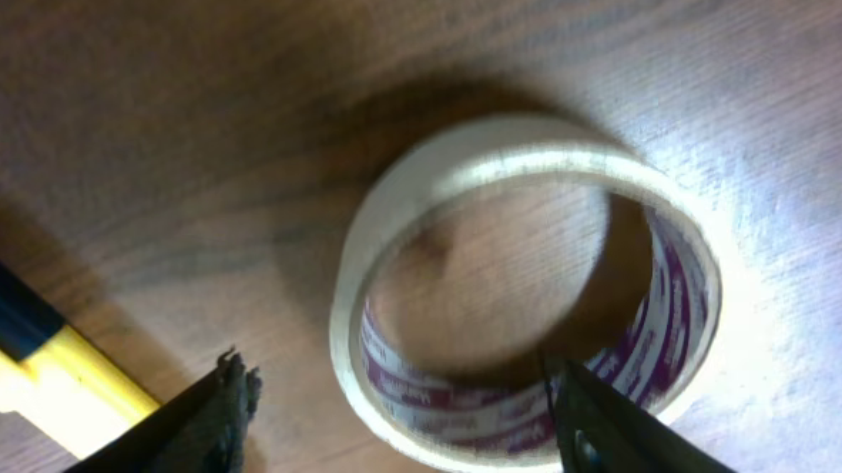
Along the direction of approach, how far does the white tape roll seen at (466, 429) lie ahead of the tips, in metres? Approx. 0.018 metres.
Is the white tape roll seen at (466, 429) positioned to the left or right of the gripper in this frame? Right.
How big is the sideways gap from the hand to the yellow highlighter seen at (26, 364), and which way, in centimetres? 9.4 centimetres left.
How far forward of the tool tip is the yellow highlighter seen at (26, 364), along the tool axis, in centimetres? Approx. 1.6 centimetres.
